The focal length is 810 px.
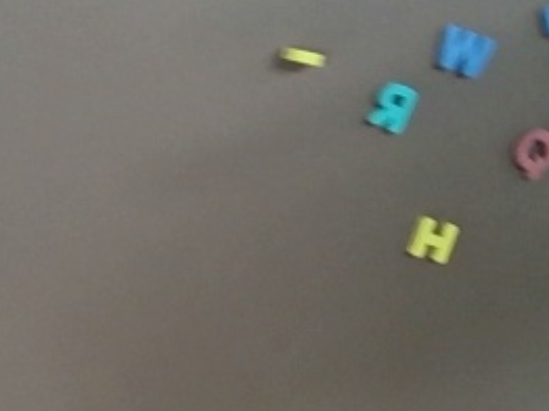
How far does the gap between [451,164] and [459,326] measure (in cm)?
13.4

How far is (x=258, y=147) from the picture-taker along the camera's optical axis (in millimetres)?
602

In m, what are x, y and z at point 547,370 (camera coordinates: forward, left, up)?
(0.730, -0.224, -0.138)

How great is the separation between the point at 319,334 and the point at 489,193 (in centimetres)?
17.2

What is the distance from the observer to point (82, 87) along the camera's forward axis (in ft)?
1.802

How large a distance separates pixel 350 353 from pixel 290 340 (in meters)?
0.053

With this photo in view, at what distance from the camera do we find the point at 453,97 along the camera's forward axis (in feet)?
2.109

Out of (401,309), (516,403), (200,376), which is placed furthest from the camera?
(516,403)

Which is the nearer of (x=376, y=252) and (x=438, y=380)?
(x=376, y=252)

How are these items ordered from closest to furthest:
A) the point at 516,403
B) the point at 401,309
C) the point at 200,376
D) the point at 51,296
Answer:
1. the point at 51,296
2. the point at 200,376
3. the point at 401,309
4. the point at 516,403

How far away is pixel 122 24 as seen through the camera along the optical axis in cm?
54.9

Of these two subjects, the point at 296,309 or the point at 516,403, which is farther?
the point at 516,403

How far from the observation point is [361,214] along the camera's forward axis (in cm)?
64.1

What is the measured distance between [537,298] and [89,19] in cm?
42.7

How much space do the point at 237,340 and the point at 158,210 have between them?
0.123 meters

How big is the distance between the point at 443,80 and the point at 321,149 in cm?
10.6

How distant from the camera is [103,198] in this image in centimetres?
57.2

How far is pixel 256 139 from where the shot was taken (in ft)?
1.966

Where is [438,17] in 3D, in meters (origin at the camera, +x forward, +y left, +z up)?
(0.624, -0.118, 0.138)

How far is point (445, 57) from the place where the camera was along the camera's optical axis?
24.72 inches

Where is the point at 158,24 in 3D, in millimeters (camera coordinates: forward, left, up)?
(557, 81, 126)

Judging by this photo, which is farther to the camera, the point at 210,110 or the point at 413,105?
the point at 413,105

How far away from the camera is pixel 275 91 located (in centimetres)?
59.6
